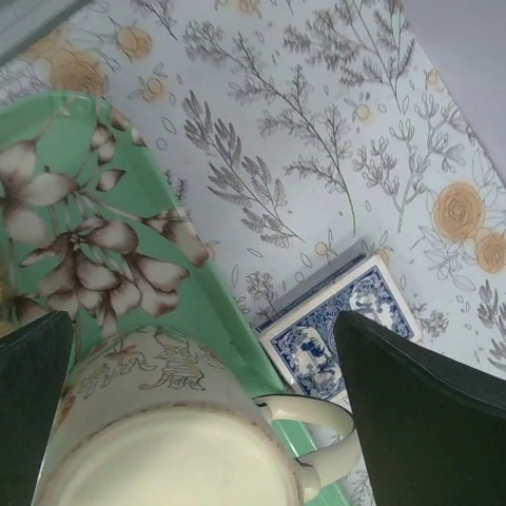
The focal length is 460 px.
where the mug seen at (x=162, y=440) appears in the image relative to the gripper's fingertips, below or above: Below.
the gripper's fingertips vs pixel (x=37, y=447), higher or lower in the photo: Higher.
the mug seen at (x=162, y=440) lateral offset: 15 millimeters left.
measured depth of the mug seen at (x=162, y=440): 156 millimeters.
